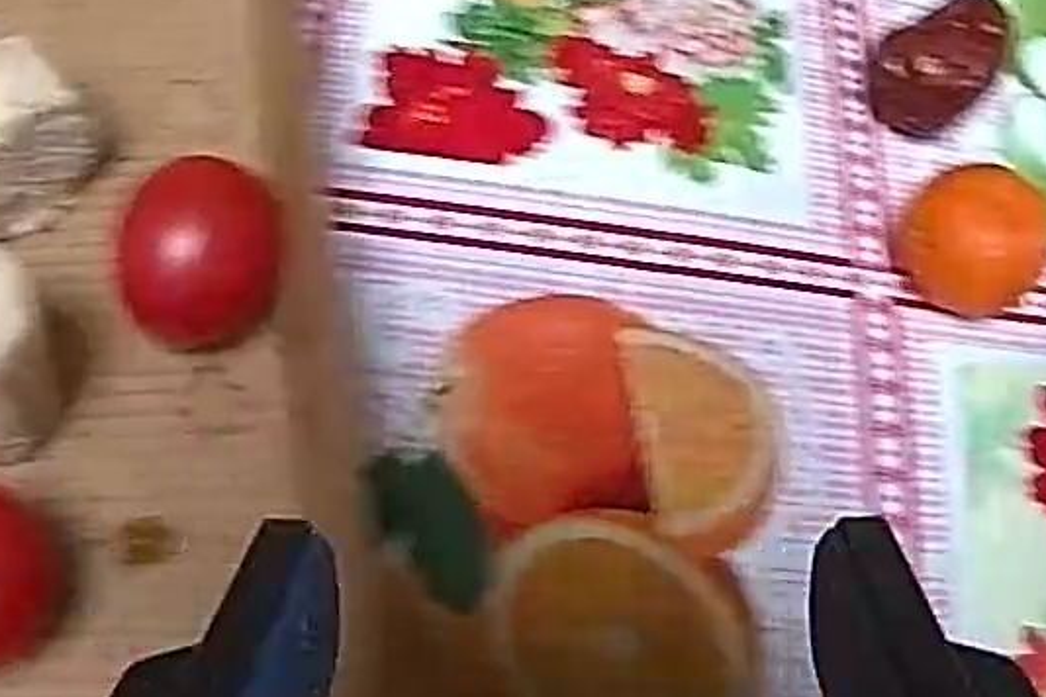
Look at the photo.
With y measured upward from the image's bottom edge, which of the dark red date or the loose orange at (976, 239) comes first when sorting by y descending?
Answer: The dark red date.
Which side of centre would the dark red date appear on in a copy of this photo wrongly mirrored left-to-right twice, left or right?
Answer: Right.
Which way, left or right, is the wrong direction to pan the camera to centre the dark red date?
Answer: Left.
